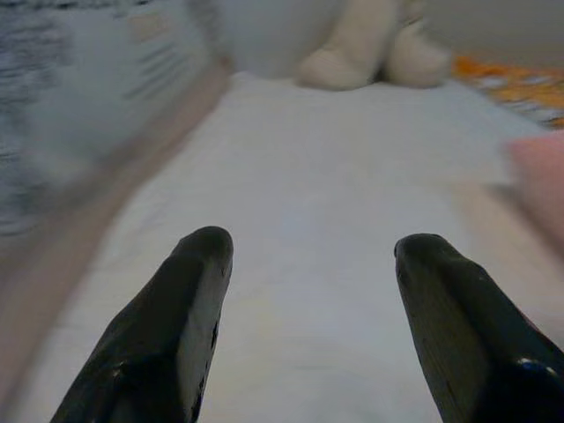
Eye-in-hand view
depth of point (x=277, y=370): 12.4 inches
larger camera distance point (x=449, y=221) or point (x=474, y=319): point (x=449, y=221)
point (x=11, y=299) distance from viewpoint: 12.7 inches
